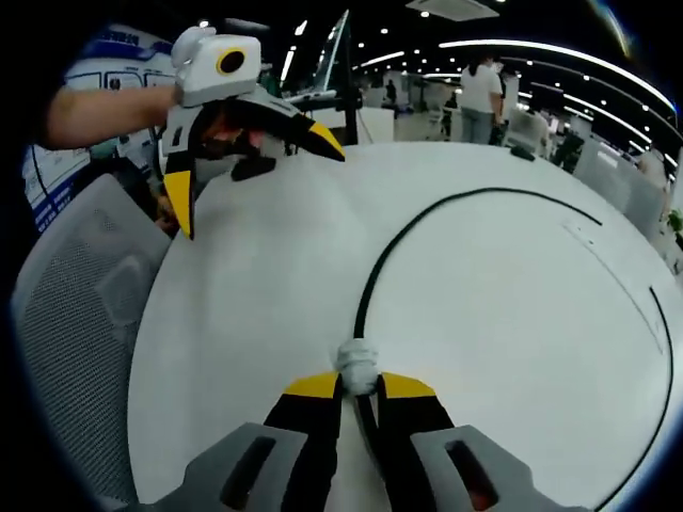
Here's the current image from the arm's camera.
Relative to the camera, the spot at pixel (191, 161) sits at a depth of 11.8 cm.
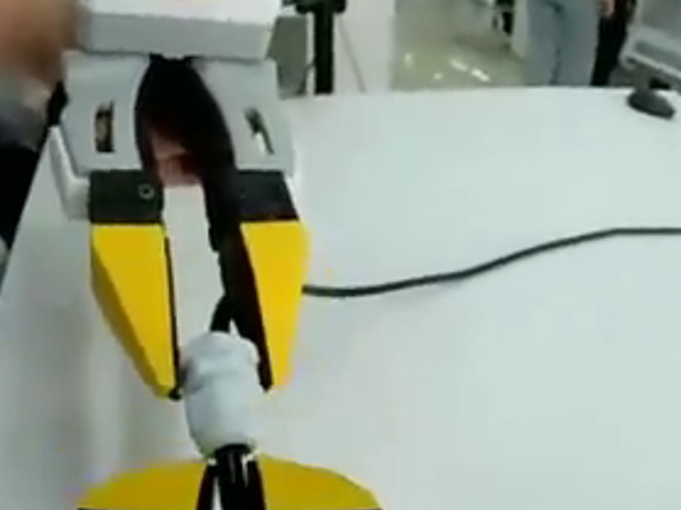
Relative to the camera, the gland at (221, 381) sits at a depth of 12.3 cm.
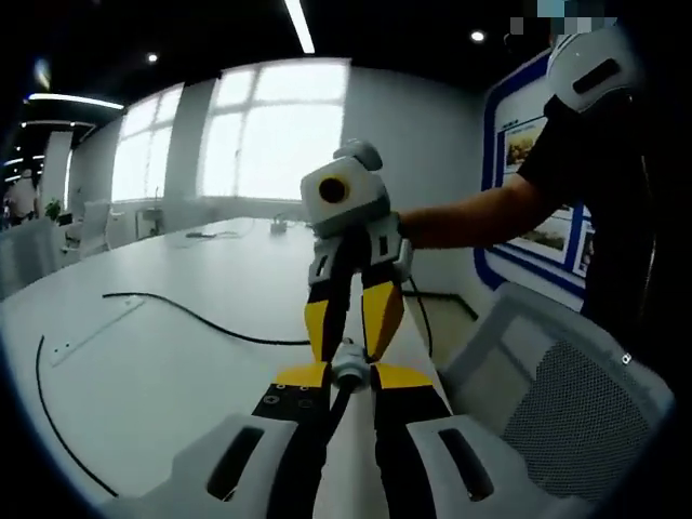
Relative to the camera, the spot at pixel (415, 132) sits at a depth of 204.3 cm.
